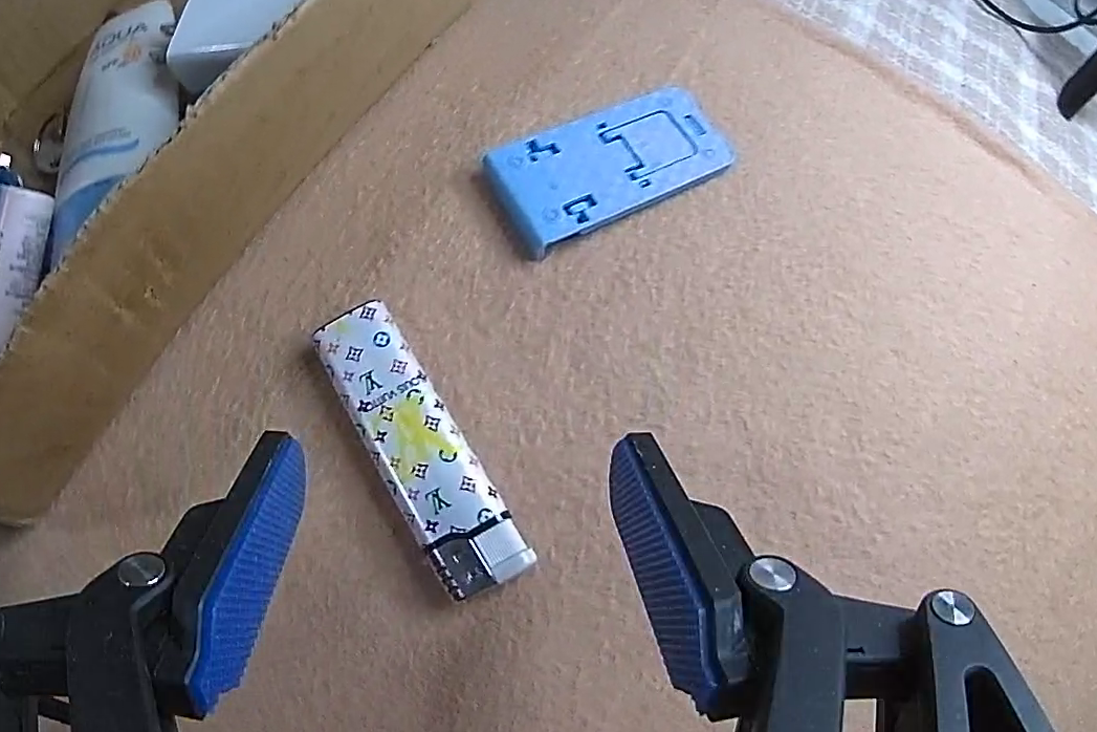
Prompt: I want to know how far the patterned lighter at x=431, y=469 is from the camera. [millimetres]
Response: about 152 mm

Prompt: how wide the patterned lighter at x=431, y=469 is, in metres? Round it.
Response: about 0.02 m

